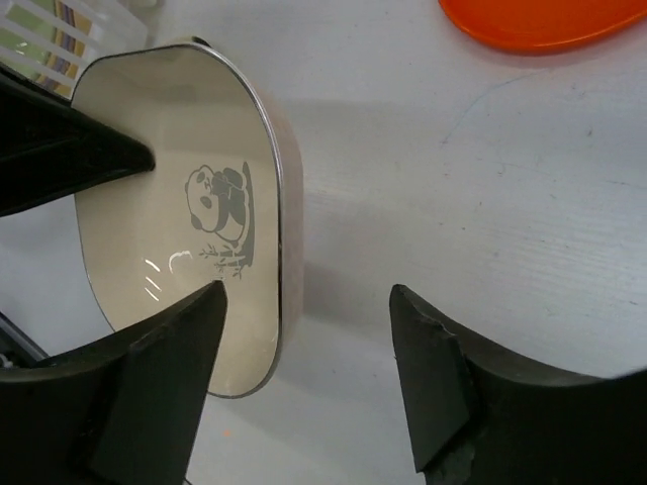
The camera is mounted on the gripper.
point (x=353, y=49) observed depth ... 294 mm
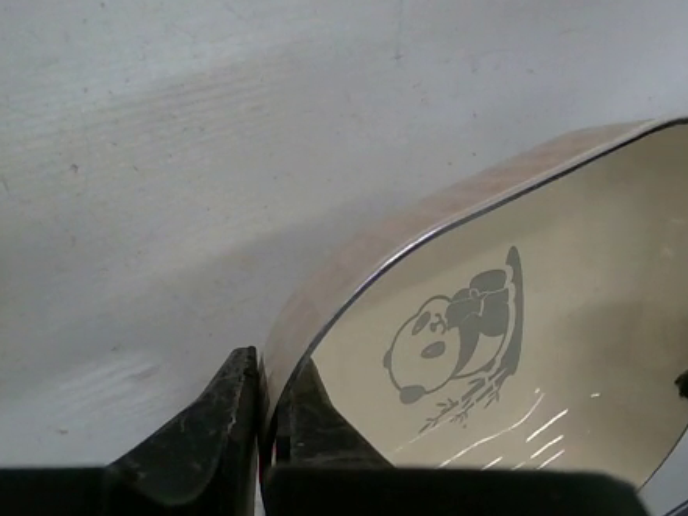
point (x=11, y=47) observed depth ... 205 mm
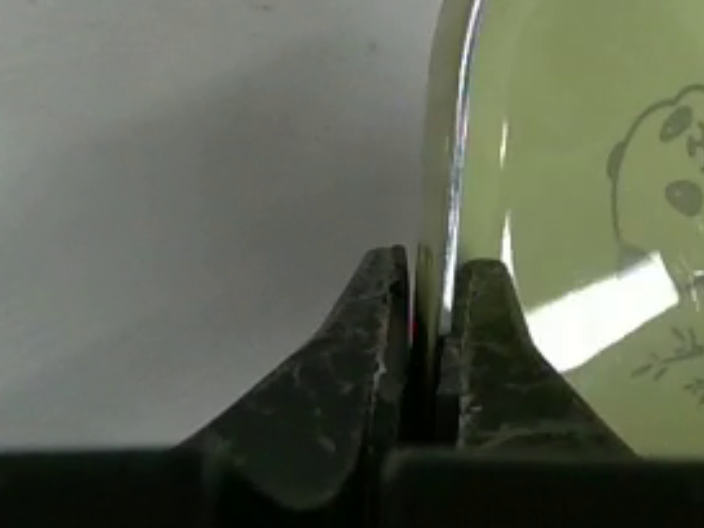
point (x=166, y=60) observed depth ... 228 mm
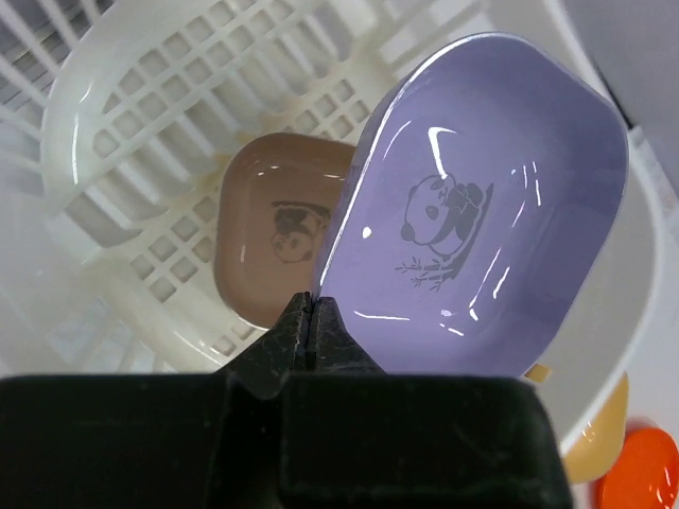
point (x=157, y=150) observed depth ... 293 mm
